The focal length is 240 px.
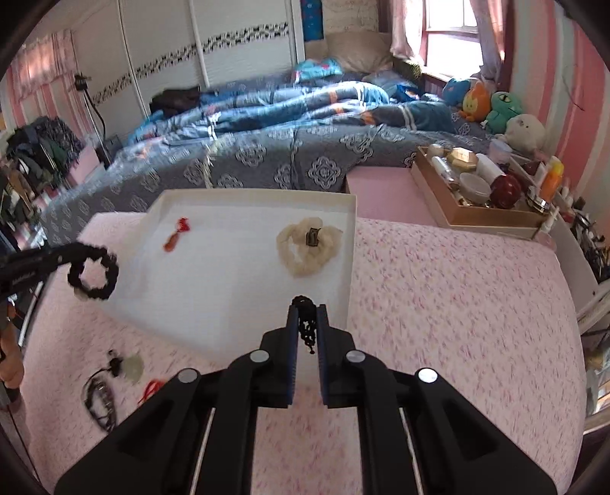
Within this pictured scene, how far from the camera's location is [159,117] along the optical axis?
150.6cm

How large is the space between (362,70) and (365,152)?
5.726 feet

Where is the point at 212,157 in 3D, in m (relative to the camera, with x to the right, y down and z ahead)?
(-0.256, -0.254, 0.571)

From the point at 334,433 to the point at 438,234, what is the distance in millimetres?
278

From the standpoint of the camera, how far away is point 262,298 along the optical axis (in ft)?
0.824

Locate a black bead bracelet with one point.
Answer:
(93, 275)

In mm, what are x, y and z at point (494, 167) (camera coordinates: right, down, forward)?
(430, -189, 381)

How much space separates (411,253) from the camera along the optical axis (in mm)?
275

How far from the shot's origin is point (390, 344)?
0.209 metres

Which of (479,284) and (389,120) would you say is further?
(389,120)

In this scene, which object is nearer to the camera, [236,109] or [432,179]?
[432,179]

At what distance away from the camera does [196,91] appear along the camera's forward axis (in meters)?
1.652

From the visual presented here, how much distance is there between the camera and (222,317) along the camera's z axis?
0.238m

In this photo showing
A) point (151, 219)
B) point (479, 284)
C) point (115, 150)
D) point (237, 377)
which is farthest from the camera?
point (115, 150)

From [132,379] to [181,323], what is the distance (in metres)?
0.101

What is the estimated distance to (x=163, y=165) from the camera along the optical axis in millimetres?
587

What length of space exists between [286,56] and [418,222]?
7.380 ft

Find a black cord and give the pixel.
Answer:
(307, 324)

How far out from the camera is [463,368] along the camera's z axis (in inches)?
7.05
